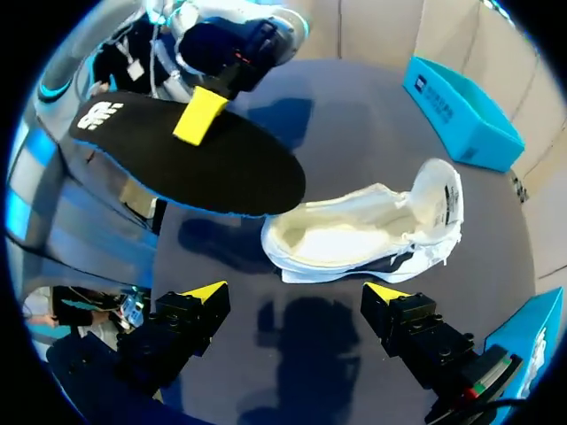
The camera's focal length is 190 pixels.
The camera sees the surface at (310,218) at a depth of 21.5 cm.
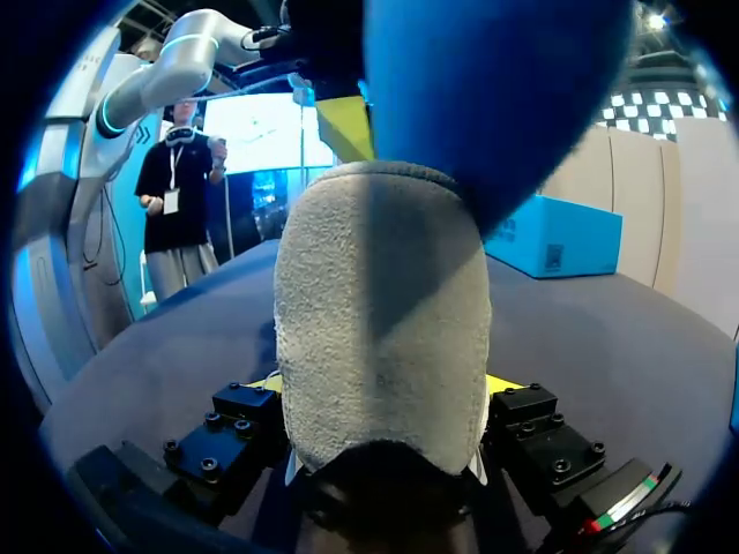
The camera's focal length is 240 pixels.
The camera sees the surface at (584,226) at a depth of 33.5 cm.
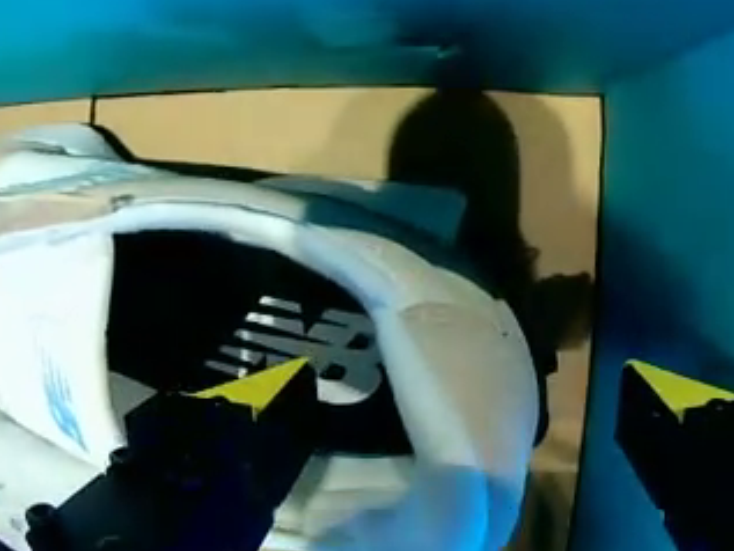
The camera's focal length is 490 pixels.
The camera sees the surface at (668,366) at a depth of 12.3 cm.
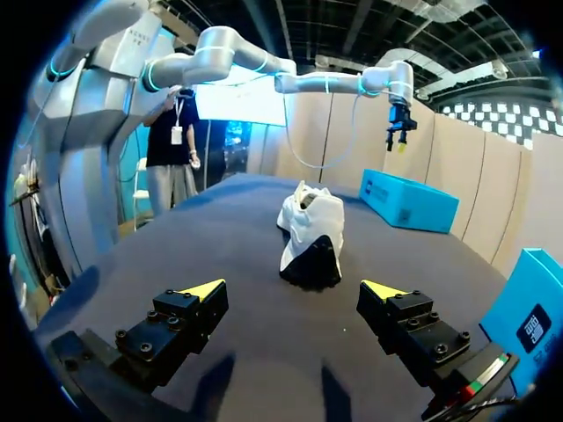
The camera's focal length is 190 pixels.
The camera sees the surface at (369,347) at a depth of 15.2 cm.
